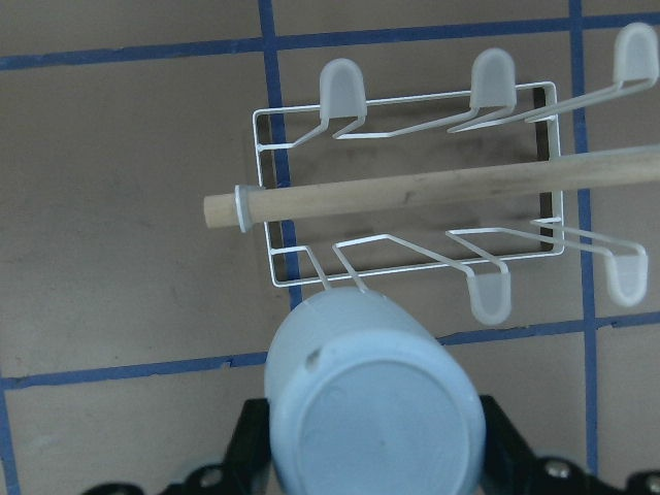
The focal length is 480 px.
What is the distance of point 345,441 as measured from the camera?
0.130 m

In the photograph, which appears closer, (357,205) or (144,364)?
(357,205)

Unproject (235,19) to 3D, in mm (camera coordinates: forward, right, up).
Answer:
(353, -71, 169)

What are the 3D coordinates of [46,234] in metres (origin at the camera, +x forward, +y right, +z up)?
(0.362, -0.215, 0.010)

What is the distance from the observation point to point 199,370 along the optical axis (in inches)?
14.96

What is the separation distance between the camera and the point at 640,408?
407 mm

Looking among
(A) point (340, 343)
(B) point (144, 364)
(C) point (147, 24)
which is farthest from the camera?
(B) point (144, 364)

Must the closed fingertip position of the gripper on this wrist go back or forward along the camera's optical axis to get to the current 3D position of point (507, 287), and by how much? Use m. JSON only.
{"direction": "forward", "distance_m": 0.065}

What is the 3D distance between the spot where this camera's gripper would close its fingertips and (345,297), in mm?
45

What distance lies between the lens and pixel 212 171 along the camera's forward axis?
1.195ft

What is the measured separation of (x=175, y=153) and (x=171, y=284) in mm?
100

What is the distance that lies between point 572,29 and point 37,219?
43.3 centimetres

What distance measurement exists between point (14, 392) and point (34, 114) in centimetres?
21.4

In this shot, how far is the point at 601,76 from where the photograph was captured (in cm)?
37.4

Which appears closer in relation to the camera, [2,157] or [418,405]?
[418,405]

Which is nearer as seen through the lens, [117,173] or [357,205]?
[357,205]

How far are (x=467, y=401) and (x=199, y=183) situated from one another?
0.285 meters

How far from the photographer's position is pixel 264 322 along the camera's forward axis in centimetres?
37.9

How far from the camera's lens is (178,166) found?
362mm

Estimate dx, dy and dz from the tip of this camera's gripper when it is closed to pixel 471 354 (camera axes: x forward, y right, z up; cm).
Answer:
(23.2, 10.2, -3.0)

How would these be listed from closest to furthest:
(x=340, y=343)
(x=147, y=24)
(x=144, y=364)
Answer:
(x=340, y=343) → (x=147, y=24) → (x=144, y=364)

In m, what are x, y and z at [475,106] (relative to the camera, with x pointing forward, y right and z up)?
(0.214, 0.064, 0.063)

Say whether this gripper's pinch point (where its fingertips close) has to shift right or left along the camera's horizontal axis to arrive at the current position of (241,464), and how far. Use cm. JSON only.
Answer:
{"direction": "left", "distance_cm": 3.3}

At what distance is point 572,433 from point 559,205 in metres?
0.194

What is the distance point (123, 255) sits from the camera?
1.203 ft

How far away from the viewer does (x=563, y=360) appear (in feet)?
1.305

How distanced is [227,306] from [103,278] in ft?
0.315
